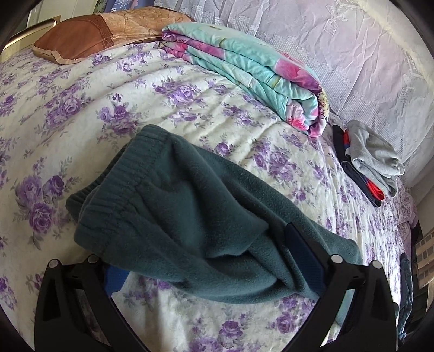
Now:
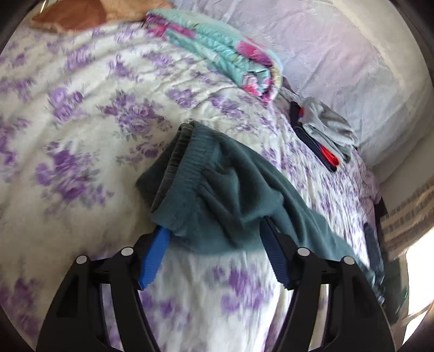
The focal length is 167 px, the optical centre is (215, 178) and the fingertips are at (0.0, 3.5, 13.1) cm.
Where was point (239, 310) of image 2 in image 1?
out of view
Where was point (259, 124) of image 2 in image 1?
[314, 181]
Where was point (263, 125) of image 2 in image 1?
[318, 181]
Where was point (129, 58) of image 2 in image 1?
[135, 96]
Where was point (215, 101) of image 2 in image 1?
[260, 157]
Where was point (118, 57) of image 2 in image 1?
[116, 99]
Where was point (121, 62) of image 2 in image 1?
[122, 105]
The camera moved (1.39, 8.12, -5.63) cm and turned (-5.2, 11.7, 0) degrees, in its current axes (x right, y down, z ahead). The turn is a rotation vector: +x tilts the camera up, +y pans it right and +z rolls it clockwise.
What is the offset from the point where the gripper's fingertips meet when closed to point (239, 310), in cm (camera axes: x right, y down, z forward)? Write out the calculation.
Match in image 1: out of view, so can't triangulate
Depth by eye ~ 9.5 cm
Right of the camera ~ 1.8 cm
Down from the camera ~ 9.9 cm
From the fingertips = (right, down, depth) - fingertips = (1.8, 9.9, 9.5) - (0.0, 3.5, 13.1) = (1.8, 6.4, -3.6) cm
Between the fingers? no
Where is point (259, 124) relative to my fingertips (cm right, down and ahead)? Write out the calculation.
Match in image 1: (314, 181)
Lens distortion: too large to triangulate
Depth by eye ~ 28.1 cm
Right of the camera ~ 7.9 cm
Down from the camera ~ -9.6 cm
From the fingertips = (right, down, depth) - fingertips = (7.9, -9.6, 28.1) - (0.0, 3.5, 13.1) = (7.9, -13.1, 15.0) cm
Between the fingers? no
